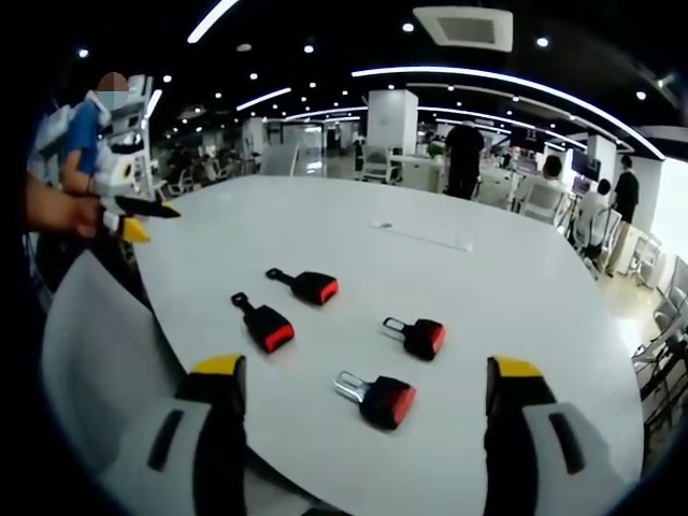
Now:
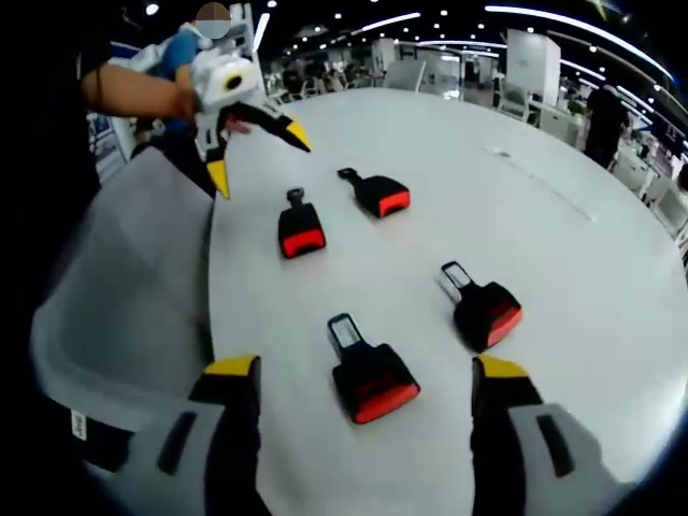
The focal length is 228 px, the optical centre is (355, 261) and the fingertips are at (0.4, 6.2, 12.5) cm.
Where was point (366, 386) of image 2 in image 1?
[385, 403]
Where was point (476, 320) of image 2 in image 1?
[422, 344]
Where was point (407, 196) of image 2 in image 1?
[336, 283]
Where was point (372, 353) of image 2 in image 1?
[377, 383]
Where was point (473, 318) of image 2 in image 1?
[419, 343]
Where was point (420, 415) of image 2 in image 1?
[422, 407]
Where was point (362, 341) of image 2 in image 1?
[363, 381]
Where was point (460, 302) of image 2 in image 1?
[405, 339]
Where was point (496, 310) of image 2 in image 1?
[431, 332]
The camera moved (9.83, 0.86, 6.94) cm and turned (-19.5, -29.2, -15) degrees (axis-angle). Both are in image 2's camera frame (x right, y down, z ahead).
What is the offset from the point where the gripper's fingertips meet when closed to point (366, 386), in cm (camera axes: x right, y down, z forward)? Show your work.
Match in image 1: (385, 403)
Lens distortion: significant, but it mostly cancels in the depth
Without the rotation = (385, 403) rotated by (19.5, 29.2, 15) degrees = (475, 343)
Disparity in x = 475 - 366 = 109 px
Pixels from centre = 475 - 355 = 120 px
Depth = (focal length * move right - pixels from centre * move ahead) / disparity = (228 * 9.83 - 120 * 6.94) / 109 = (2241.24 - 832.8) / 109 = 1408.44 / 109 = 12.9 cm
Right of the camera ~ 0.7 cm
Down from the camera ~ 7.9 cm
From the fingertips = (right, down, depth) - fingertips = (0.7, 7.9, 12.9) - (0.4, 6.2, 12.5) = (0.3, 1.7, 0.4) cm
Between the fingers? maybe
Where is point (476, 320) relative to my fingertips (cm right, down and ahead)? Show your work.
Match in image 1: (422, 344)
Lens distortion: too large to triangulate
Depth ~ 15.4 cm
Right of the camera ~ 9.3 cm
Down from the camera ~ 4.6 cm
From the fingertips = (right, down, depth) - fingertips = (9.3, 4.6, 15.4) - (0.4, 6.2, 12.5) = (8.9, -1.6, 2.9) cm
Between the fingers? no
